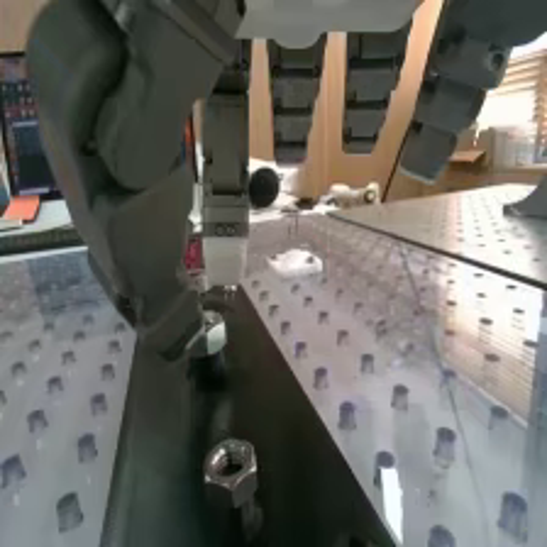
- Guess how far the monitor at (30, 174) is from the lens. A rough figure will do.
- approx. 0.98 m
